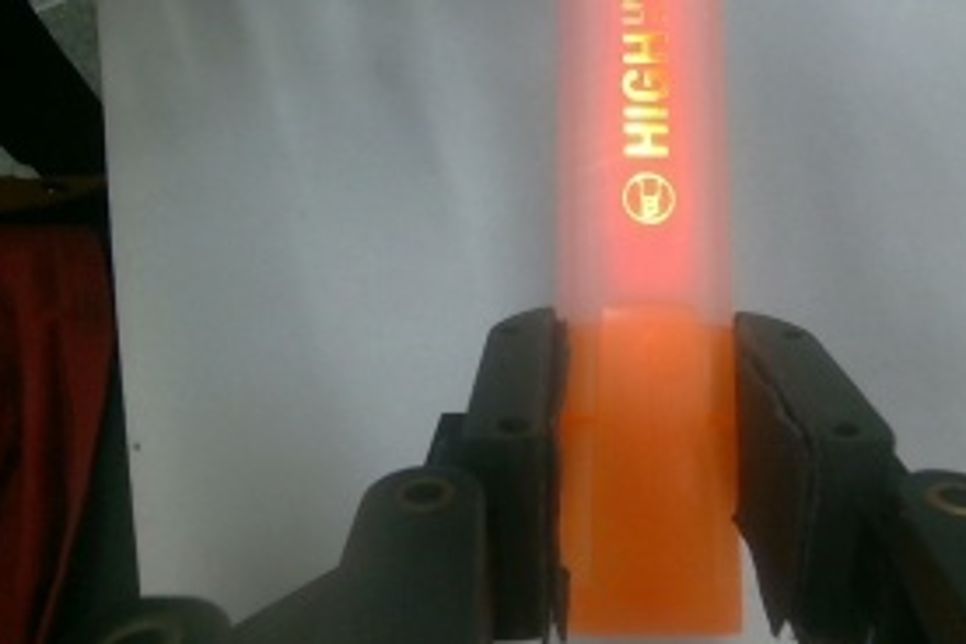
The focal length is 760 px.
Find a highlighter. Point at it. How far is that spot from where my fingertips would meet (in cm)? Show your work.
Where the fingertips would meet: pixel (636, 371), depth ~ 11.2 cm
Highlighter: pixel (645, 428), depth ~ 8.2 cm
Ahead = object depth - fingertip depth = 8.2 - 11.2 = -3.0 cm
Right of the fingertips ~ -0.1 cm
Down from the fingertips ~ 0.4 cm
Straight-line distance = sqrt(ahead**2 + right**2 + down**2) = sqrt((-3.0)**2 + (-0.1)**2 + 0.4**2) = 3.0 cm
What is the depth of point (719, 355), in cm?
8.6
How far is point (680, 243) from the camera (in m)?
0.085
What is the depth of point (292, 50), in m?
0.219
